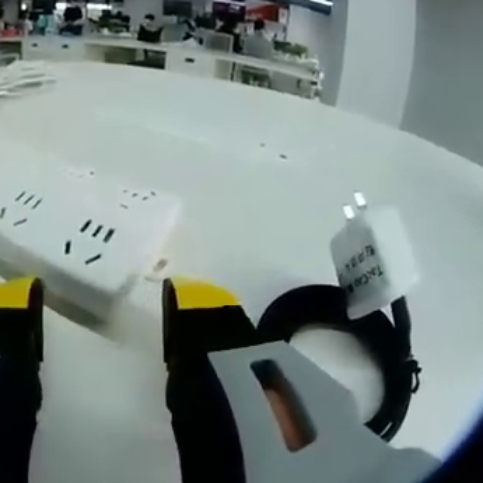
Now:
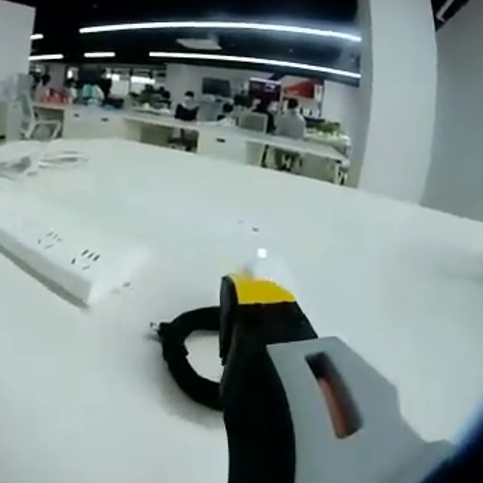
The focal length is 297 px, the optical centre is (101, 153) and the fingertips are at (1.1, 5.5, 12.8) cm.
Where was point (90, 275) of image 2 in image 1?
[101, 268]
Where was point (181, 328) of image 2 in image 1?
[280, 319]
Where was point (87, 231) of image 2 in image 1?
[81, 184]
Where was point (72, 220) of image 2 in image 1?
[53, 168]
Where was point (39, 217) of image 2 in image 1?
[5, 170]
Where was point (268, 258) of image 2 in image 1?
[369, 205]
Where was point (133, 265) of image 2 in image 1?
[166, 231]
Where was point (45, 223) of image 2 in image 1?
[14, 179]
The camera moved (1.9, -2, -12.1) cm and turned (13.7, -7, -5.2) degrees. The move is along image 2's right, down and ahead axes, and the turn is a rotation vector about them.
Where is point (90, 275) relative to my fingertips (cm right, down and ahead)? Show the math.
Match in image 1: (101, 268)
Lens distortion: small
With the camera's turn undone = (101, 268) rotated by (-13.7, 7, 5.2) degrees = (125, 362)
Shift in y = 362 − 275 = 87 px
Pixels from centre = 362 − 153 = 209 px
Depth = (focal length × move down − pixels from centre × move ahead) / shift = (297 × (-2) − 209 × (-12.1)) / 87 = (-594 − (-2528.9)) / 87 = 1934.9 / 87 = 22.2 cm
Right of the camera ≈ -0.9 cm
Down from the camera ≈ 9.7 cm
Offset = (right, down, depth) − fingertips = (-0.9, 9.7, 22.2) − (1.1, 5.5, 12.8) = (-2.0, 4.2, 9.4) cm
Would closing now pinch that exact spot? no
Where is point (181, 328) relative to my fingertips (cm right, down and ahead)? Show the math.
Match in image 1: (280, 319)
Lens distortion: too large to triangulate
Depth by eye ≈ 18.1 cm
Right of the camera ≈ 5.7 cm
Down from the camera ≈ 12.5 cm
Offset = (right, down, depth) − fingertips = (5.7, 12.5, 18.1) − (1.1, 5.5, 12.8) = (4.6, 7.0, 5.3) cm
Would closing now pinch that exact spot? no
